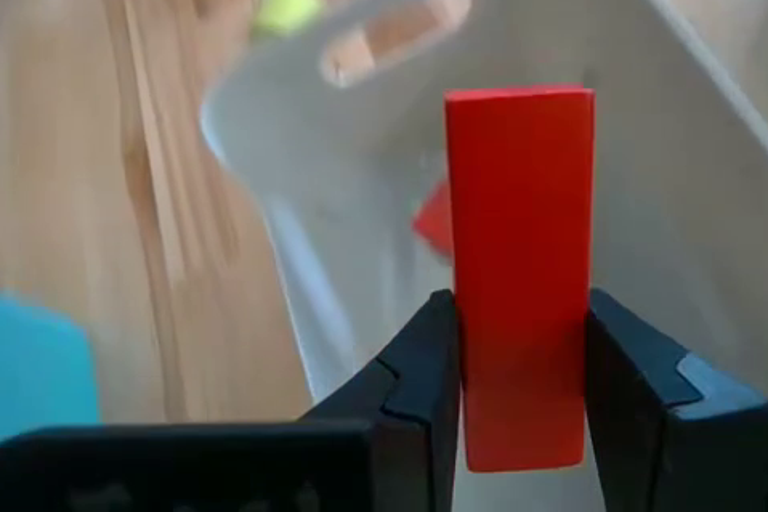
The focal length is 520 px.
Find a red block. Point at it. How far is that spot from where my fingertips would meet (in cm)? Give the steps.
Where the fingertips would meet: pixel (513, 314), depth ≈ 10.9 cm
Red block: pixel (521, 256), depth ≈ 8.9 cm
Ahead = object depth - fingertip depth = 8.9 - 10.9 = -2.0 cm
Right of the fingertips ≈ -0.1 cm
Down from the fingertips ≈ -1.3 cm
Straight-line distance = sqrt(ahead^2 + right^2 + down^2) = sqrt((-2.0)^2 + (-0.1)^2 + (-1.3)^2) = 2.4 cm
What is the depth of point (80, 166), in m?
0.284
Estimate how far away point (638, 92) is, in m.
0.177
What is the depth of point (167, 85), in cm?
28.8
